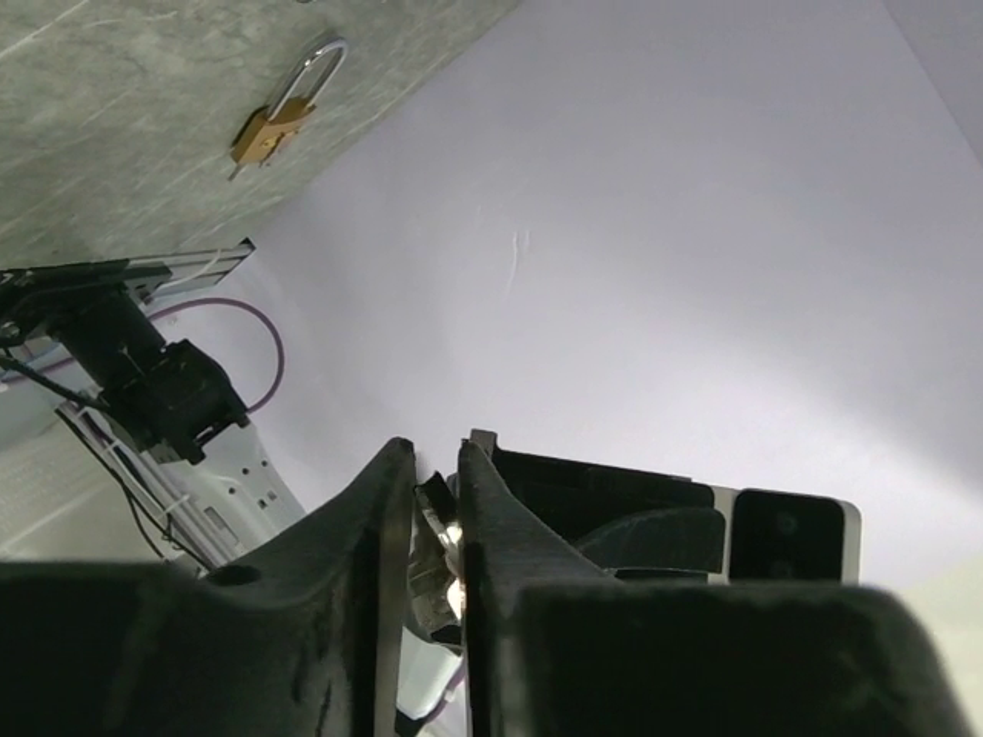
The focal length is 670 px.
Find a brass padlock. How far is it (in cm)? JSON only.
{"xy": [275, 122], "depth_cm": 45.4}
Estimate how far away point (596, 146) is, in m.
0.748
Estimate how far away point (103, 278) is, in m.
0.509
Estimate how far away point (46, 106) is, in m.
0.288
